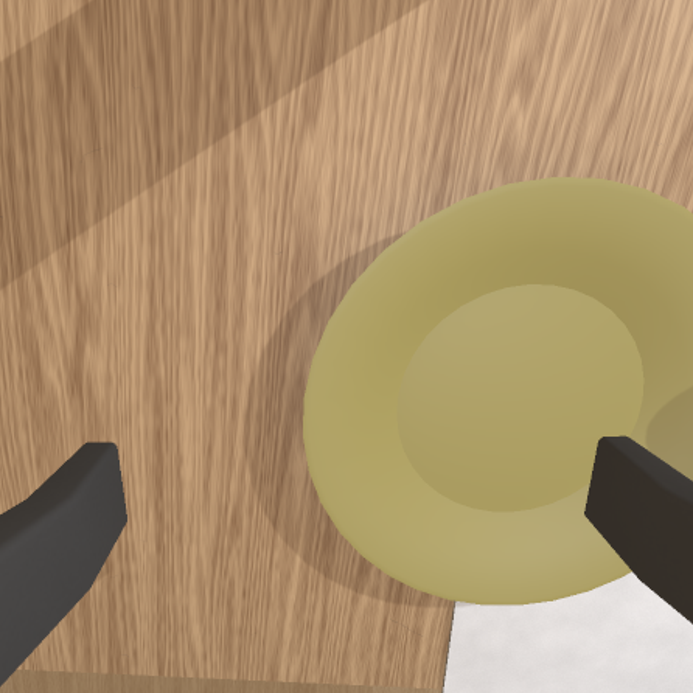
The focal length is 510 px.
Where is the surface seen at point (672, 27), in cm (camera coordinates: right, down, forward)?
(12.2, -12.0, 20.2)

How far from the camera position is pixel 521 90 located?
0.20 meters

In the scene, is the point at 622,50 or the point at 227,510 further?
the point at 227,510

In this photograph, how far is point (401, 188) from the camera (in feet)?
0.69

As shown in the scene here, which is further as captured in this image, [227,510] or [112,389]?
[227,510]

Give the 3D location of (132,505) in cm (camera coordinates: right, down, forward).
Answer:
(-10.5, 7.8, 24.7)

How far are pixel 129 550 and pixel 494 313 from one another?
212 mm

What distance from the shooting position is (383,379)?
0.23 meters

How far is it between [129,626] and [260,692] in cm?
115.0

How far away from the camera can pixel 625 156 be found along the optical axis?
0.21m

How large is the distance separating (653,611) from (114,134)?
35.3cm

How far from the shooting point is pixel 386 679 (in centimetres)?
29.2

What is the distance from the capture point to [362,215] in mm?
214

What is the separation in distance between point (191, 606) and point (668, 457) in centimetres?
24.7

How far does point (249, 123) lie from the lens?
0.656 feet

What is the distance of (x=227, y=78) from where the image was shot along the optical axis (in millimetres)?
195
